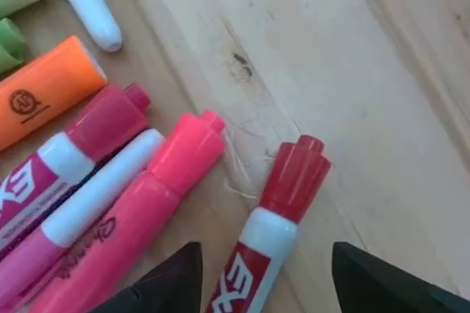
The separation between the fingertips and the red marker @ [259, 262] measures 0.2 inches.
